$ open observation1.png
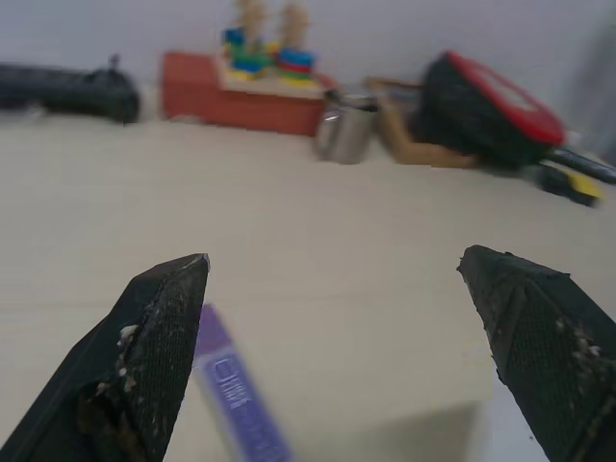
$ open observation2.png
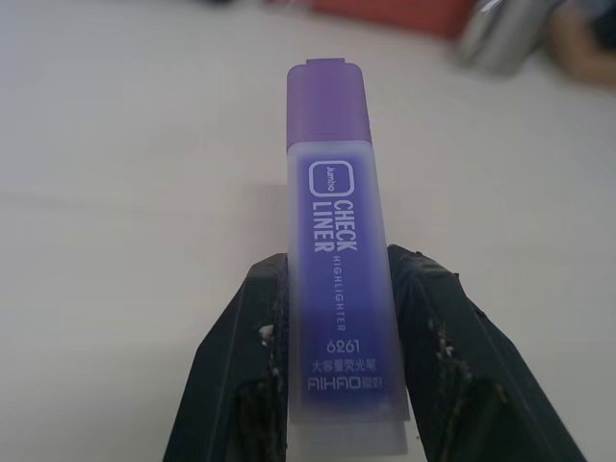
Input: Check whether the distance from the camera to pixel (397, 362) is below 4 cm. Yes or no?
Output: no
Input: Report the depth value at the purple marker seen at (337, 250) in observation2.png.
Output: 9.0 cm.
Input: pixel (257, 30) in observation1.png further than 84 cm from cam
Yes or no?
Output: no
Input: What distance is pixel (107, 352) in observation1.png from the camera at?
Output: About 6.1 cm from the camera.
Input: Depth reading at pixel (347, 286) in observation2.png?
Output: The depth is 8.5 cm.
